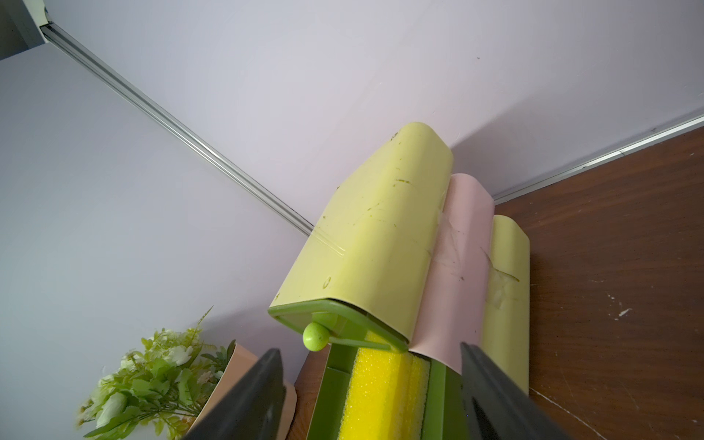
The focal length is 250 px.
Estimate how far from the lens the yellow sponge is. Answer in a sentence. The depth is 215 millimetres.
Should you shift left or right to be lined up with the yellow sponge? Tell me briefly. Right, as far as I can tell.
